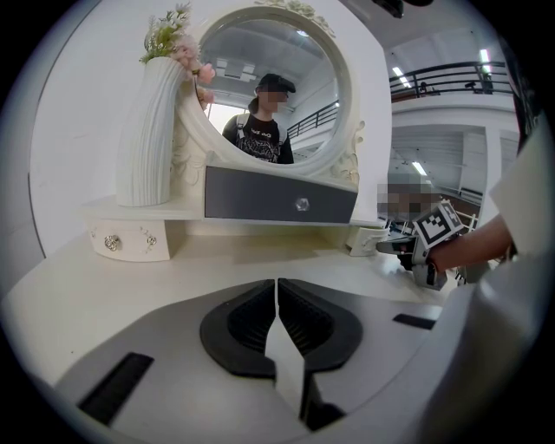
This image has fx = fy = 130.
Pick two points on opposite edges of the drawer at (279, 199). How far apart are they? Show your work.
True size ≈ 5.6 cm
Edge pixels: (279, 220), (281, 176)
Size in the image = √((281 − 279)² + (220 − 176)²) = 44 px
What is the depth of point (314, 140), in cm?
304.6
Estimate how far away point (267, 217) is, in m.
0.164
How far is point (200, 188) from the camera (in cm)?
25.7
